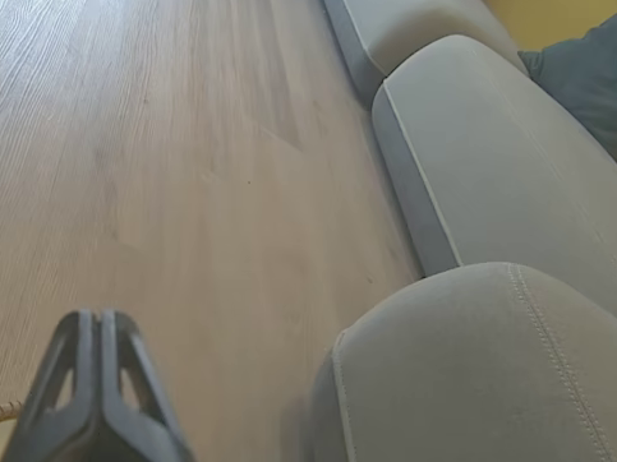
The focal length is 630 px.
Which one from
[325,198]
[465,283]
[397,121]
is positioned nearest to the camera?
[465,283]

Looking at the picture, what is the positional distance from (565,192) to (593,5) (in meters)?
1.240

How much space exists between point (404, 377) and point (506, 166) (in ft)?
2.588

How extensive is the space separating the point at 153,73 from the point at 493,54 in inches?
37.08

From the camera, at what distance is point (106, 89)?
3.405ft

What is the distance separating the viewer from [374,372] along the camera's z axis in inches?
29.24

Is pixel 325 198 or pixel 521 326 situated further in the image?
pixel 325 198

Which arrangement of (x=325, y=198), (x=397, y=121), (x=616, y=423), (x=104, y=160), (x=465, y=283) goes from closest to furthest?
(x=616, y=423)
(x=465, y=283)
(x=104, y=160)
(x=325, y=198)
(x=397, y=121)

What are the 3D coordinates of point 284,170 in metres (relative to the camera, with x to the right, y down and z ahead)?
(-0.054, -0.123, 1.327)

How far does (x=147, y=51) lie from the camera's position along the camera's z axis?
123.5 cm

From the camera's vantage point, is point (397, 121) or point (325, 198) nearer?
point (325, 198)

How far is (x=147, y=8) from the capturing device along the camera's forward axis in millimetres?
1376

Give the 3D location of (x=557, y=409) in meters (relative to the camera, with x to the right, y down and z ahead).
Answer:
(0.204, 0.153, 0.607)

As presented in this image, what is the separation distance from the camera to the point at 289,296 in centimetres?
103.8

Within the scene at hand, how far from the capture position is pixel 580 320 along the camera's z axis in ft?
2.308

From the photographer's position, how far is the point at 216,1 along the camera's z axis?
1713mm

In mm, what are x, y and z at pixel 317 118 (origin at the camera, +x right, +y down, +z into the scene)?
(14, -281, 1654)

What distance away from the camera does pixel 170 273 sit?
2.799 ft

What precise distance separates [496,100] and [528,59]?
0.604 metres

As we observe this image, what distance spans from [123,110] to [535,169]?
786 millimetres

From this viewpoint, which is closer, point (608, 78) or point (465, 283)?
point (465, 283)

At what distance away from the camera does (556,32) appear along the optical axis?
2.303 metres

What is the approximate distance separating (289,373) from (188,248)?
228 mm
